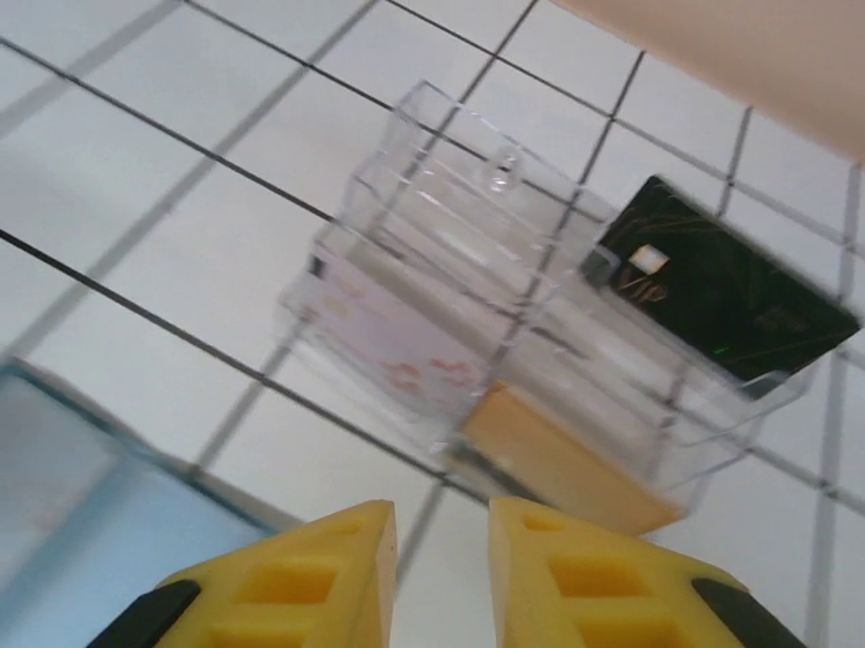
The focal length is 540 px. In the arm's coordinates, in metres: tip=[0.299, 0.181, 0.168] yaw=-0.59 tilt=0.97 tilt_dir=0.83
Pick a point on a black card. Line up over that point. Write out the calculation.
Black card: at (730, 304)
Where the gripper would land: (364, 580)
Gap right in the picture: about 0.127 m
Gap up in the picture: about 0.091 m
Picture right, in the arm's axes = (cos(yaw), sin(yaw)) = (cos(-0.59), sin(-0.59)) = (0.831, -0.556)
Picture up, in the arm's axes = (-sin(yaw), cos(yaw)) = (0.556, 0.831)
Move = gap right * picture right + gap up * picture up = 0.127 * (0.831, -0.556) + 0.091 * (0.556, 0.831) = (0.156, 0.005) m
New position = tip + move = (0.299, 0.181) + (0.156, 0.005) = (0.455, 0.186) m
Distance to move = sqrt(0.156^2 + 0.005^2) = 0.156 m
Already lined up (within 0.02 m)? 0.156 >= 0.02, so no
